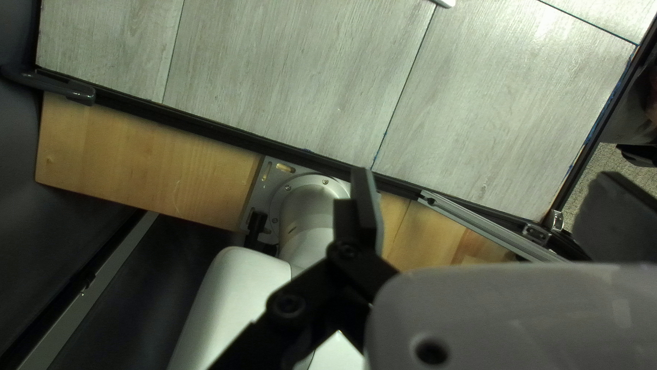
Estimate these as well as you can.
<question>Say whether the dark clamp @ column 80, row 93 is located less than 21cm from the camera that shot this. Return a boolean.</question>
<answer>false</answer>
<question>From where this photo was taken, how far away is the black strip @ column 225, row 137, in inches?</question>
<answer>approx. 19.5in</answer>
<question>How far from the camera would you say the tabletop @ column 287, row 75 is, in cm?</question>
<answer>approx. 48.9cm</answer>
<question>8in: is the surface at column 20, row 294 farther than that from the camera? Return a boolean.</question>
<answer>true</answer>
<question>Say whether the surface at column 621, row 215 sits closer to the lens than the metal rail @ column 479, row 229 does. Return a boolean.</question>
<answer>true</answer>
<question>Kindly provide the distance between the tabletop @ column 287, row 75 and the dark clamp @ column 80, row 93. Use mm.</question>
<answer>approx. 252mm</answer>
